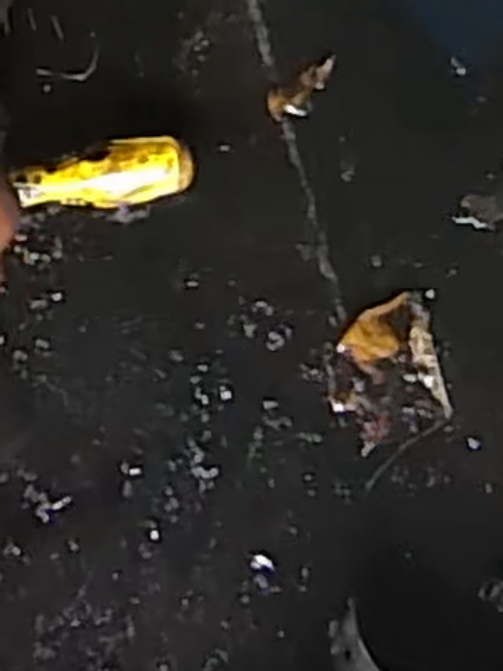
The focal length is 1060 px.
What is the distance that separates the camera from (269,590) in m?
0.516

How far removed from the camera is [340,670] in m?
0.496

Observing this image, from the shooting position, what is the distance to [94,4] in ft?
1.839

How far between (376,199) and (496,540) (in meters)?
0.176

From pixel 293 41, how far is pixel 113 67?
97 mm

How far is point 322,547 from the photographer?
0.519m

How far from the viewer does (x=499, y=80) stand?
0.545 meters

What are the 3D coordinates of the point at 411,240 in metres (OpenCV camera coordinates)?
(0.081, -0.048, 0.534)

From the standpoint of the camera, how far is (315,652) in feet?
1.683

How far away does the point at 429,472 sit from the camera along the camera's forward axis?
521 millimetres

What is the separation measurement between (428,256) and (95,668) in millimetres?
249

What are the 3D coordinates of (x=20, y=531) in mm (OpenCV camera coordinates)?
(-108, 90, 524)

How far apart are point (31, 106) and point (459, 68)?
0.744ft

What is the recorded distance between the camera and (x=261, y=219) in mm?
540

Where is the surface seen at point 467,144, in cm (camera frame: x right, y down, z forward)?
(11.2, -9.9, 53.9)

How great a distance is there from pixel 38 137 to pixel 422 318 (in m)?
0.218

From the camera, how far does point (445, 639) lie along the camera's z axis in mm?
513

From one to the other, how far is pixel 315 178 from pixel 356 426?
0.127 metres
